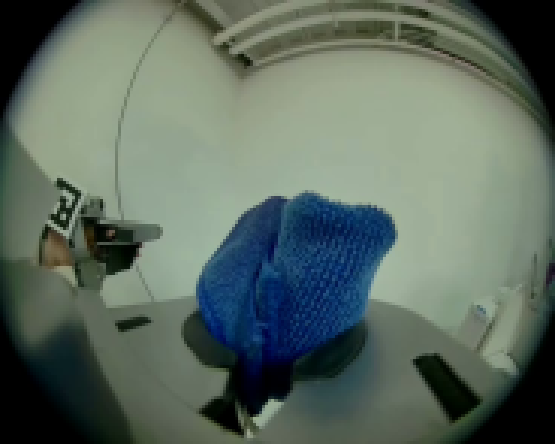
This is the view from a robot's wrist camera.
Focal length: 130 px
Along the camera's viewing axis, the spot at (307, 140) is 75 centimetres out.
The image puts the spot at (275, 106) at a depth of 82 centimetres.
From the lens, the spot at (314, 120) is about 72 centimetres away.
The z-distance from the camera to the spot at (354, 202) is 66 centimetres.
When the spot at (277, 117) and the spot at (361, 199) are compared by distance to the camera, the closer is the spot at (361, 199).
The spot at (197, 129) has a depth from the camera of 66 centimetres.
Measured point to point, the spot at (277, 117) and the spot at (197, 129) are 56 centimetres apart.
